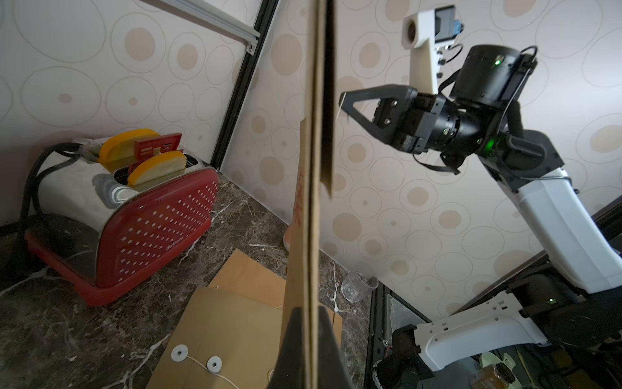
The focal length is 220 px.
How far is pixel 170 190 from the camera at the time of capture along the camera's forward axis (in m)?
0.37

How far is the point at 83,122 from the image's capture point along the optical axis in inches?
16.52

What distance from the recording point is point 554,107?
0.51 metres

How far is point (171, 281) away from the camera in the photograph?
0.45 meters

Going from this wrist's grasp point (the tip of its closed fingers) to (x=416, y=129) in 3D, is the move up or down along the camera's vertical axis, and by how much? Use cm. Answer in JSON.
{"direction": "up", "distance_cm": 12.1}

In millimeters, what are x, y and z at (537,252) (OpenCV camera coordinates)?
(643, 151, 609)

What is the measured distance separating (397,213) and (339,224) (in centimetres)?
19.8

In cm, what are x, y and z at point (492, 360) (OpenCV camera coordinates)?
(63.2, 53.2, 74.5)

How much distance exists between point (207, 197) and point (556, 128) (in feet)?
2.73

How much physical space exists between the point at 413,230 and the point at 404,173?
181 mm

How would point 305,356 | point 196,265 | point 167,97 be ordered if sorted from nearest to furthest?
point 305,356
point 196,265
point 167,97

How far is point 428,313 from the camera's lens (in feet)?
2.55

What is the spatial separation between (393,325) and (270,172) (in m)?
0.62

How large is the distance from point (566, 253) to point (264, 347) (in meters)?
0.51

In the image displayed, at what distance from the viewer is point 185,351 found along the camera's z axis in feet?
1.21

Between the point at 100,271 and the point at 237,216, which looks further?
the point at 237,216

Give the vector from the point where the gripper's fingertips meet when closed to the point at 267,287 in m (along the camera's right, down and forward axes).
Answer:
(-0.102, 0.165, 0.444)

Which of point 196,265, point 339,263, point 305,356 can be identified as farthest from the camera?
point 339,263

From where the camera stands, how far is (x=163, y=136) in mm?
369

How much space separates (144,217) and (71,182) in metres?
0.10

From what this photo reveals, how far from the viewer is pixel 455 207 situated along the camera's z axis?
2.113 feet

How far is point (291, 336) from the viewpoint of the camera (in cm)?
7.5

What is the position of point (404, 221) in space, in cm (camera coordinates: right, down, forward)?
(31.0, 8.3, 70.6)

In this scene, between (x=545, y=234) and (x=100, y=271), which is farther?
(x=100, y=271)

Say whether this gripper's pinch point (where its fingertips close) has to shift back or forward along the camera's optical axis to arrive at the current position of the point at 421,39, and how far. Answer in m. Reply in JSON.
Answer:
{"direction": "forward", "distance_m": 0.145}

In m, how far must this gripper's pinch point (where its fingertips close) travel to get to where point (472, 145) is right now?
0.33

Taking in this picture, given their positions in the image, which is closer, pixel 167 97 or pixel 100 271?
pixel 100 271
